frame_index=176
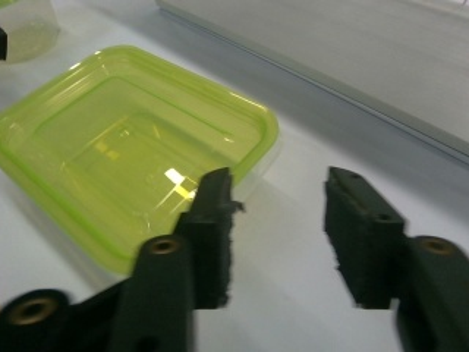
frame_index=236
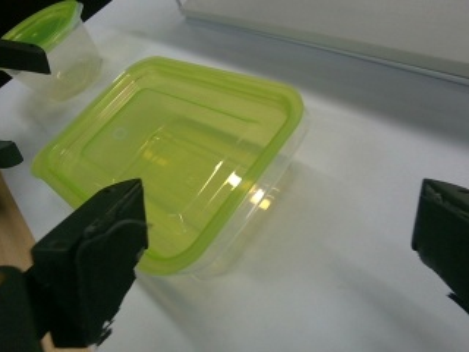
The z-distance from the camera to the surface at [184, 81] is 8.4 in.
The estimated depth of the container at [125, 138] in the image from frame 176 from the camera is 9.2 in.
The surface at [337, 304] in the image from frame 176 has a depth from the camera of 6.2 in.
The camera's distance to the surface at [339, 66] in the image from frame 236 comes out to 8.9 in.
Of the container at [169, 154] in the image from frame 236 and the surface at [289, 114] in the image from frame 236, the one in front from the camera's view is the surface at [289, 114] in the image from frame 236.
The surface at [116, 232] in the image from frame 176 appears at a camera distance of 7.7 in.
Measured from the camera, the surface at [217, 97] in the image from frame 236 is 7.8 in away.
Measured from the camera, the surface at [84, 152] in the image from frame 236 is 8.5 in away.
